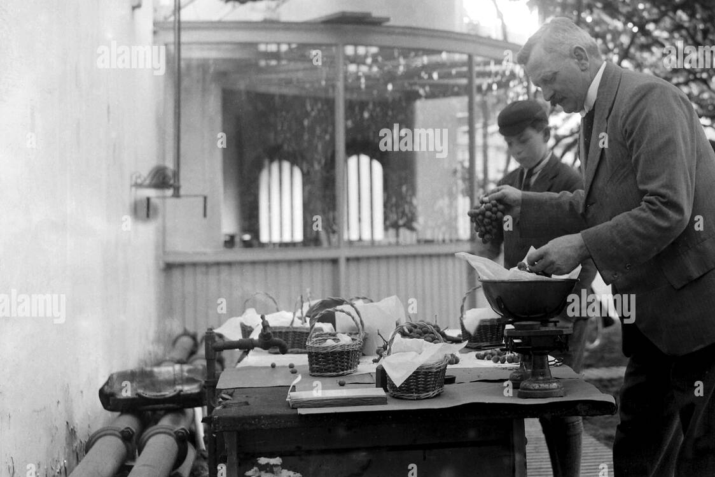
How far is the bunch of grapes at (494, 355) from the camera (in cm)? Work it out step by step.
Edges: (474, 355), (518, 355)
True span ≈ 16.3 cm
Span in pixels = 518 - 474 = 44 px
Focal length ≈ 1040 px
Depth = focal length · true span / span in pixels = 1040 · 16.3 / 44 = 385.3 cm
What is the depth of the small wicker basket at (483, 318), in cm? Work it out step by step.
Edges: (476, 286), (476, 350)
True span ≈ 25.6 cm
Span in pixels = 350 - 286 = 64 px
Depth = focal length · true span / span in pixels = 1040 · 25.6 / 64 = 416.0 cm
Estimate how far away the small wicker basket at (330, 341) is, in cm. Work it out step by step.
Edges: (335, 298), (335, 376)
True span ≈ 27.6 cm
Span in pixels = 376 - 298 = 78 px
Depth = focal length · true span / span in pixels = 1040 · 27.6 / 78 = 368.0 cm
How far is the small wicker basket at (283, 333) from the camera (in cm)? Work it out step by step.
Edges: (240, 323), (306, 345)
True span ≈ 29.9 cm
Span in pixels = √((306 - 240)² + (345 - 323)²) = 70 px
Depth = focal length · true span / span in pixels = 1040 · 29.9 / 70 = 444.2 cm
